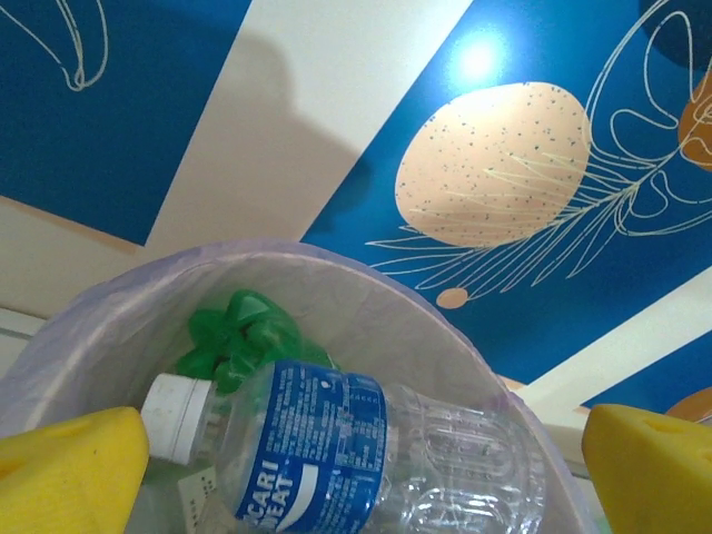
Input: Depth estimate for pixel 245,278, please. Roughly is fine.
Output: 23 centimeters.
Input: Compute the depth of the bin at pixel 367,272 in camera coordinates. Roughly is fine.
Output: 27 centimeters.
Input: Of pixel 407,78 and pixel 186,333, which sits deeper in the scene?
Output: Pixel 407,78.
Input: What's the z-distance of pixel 591,441 from the camera? Roughly is fine.
Output: 9 centimeters.
